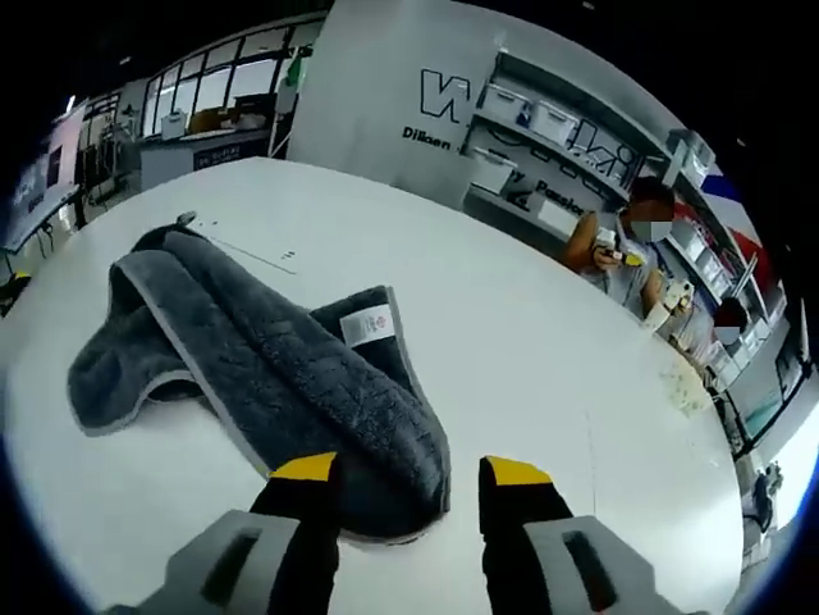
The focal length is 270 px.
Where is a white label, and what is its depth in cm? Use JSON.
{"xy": [367, 326], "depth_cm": 25.3}
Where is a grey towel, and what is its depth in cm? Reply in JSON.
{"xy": [192, 326], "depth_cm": 17.9}
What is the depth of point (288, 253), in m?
0.371
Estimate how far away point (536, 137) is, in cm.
127.6
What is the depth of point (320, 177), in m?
0.701
